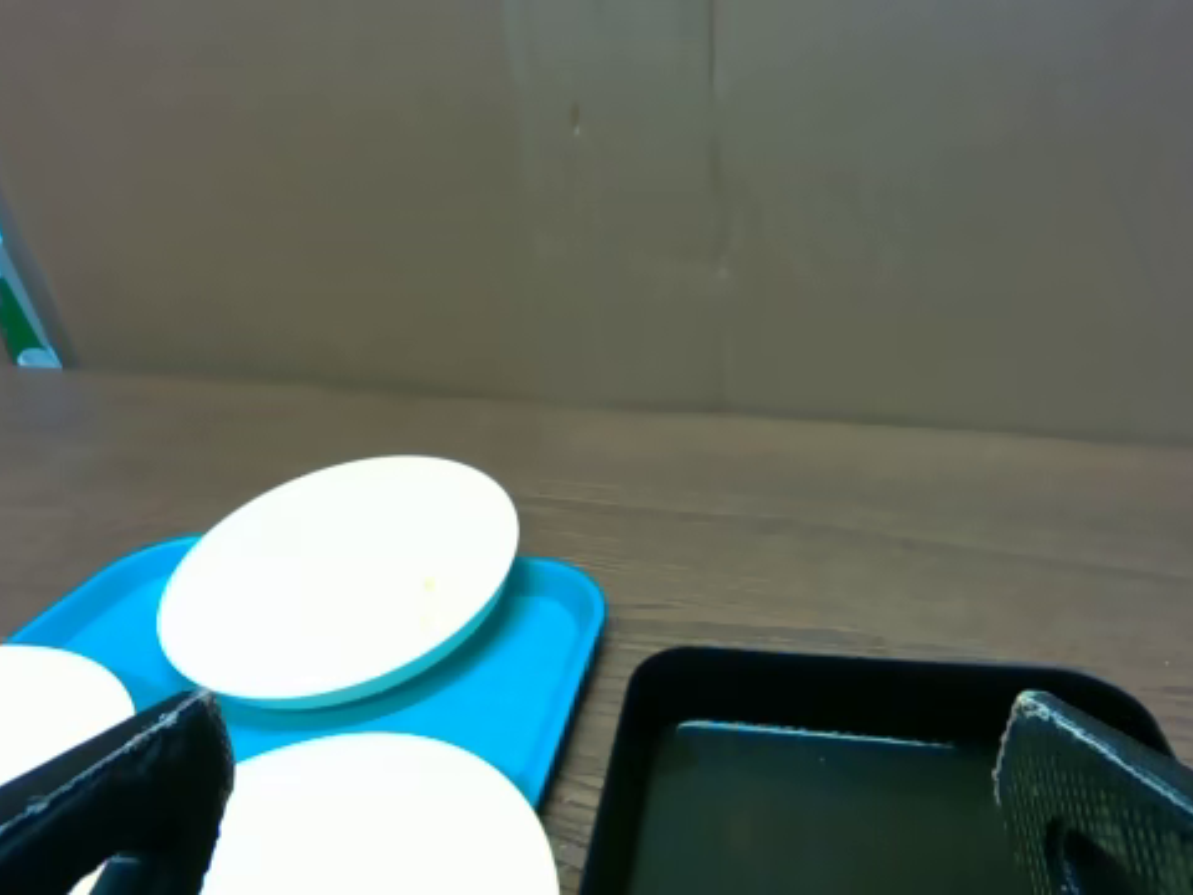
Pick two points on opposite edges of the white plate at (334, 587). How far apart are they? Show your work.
Physical size ~ 17.9 cm
Edge pixels: (167, 653), (513, 514)
Size in pixels = sqrt((513 - 167)**2 + (653 - 514)**2) = 373 px
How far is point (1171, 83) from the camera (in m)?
0.458
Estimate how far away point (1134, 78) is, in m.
0.462
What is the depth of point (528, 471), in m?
0.580
